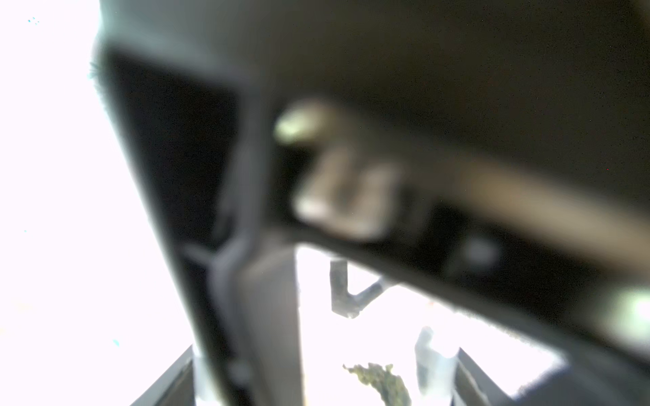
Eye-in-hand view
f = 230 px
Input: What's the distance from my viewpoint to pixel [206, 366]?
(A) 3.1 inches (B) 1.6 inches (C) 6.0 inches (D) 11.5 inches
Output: A
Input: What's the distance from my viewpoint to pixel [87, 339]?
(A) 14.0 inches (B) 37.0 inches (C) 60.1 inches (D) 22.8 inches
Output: A
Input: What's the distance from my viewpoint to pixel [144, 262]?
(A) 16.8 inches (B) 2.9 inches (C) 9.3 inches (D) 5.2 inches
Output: A
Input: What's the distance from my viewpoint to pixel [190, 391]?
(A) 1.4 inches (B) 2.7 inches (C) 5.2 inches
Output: B
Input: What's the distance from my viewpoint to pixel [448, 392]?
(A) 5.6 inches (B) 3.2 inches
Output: B
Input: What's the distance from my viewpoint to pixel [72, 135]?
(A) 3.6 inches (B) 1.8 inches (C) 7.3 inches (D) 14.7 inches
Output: D
